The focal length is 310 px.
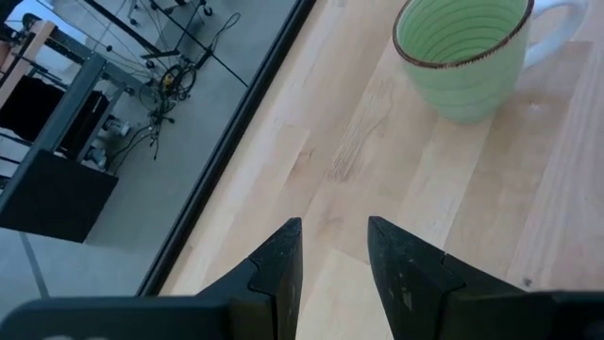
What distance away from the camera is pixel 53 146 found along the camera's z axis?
2.199 metres

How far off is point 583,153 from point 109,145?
130.89 inches

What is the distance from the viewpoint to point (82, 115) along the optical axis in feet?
7.922

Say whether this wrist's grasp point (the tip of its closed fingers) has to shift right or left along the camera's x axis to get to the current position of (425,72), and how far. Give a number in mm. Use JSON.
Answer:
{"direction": "right", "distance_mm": 75}

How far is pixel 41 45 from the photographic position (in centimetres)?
200.1

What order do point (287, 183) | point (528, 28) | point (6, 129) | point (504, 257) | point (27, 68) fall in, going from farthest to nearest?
point (6, 129) > point (27, 68) > point (287, 183) > point (504, 257) > point (528, 28)

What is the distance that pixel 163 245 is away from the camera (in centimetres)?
41.8

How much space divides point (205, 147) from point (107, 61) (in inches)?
48.88

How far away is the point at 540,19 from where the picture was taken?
0.285 m

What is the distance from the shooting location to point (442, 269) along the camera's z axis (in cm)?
6.7

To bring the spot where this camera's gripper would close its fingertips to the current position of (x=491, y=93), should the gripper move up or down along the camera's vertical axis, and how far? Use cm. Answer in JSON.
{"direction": "up", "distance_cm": 7.8}

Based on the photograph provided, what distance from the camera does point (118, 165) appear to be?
2.599m

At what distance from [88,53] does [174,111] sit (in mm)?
738

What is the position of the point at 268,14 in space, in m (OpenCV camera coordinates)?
(-0.274, -1.204, 2.307)

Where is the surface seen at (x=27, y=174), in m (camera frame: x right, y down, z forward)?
(-1.892, 0.005, 2.066)

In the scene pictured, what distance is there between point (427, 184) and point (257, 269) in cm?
24.7

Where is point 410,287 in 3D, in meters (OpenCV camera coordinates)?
(0.025, 0.027, 0.073)

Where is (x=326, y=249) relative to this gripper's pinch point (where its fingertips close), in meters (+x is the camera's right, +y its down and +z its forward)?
(0.012, 0.058, 0.199)

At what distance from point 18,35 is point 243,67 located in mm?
1603

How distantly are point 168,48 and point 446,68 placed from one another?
3029 millimetres

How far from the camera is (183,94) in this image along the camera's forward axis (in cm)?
248.5

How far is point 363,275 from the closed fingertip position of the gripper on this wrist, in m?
0.190

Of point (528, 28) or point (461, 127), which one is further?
point (461, 127)

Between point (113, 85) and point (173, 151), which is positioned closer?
point (173, 151)

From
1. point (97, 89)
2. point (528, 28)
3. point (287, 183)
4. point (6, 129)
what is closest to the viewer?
point (528, 28)

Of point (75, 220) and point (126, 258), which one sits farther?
point (75, 220)

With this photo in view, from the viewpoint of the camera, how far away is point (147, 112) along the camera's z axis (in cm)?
269.3
